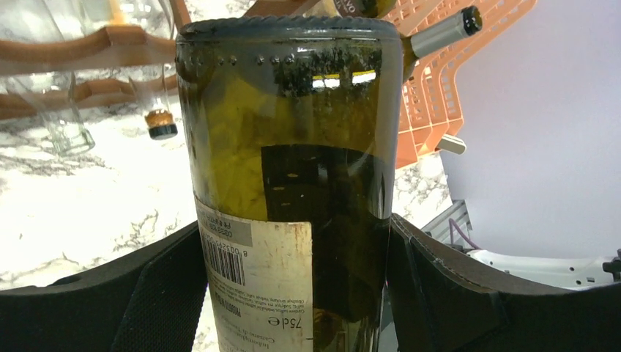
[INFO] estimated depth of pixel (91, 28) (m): 0.34
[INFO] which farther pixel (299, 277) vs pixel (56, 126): pixel (56, 126)
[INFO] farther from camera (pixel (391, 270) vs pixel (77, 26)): pixel (77, 26)
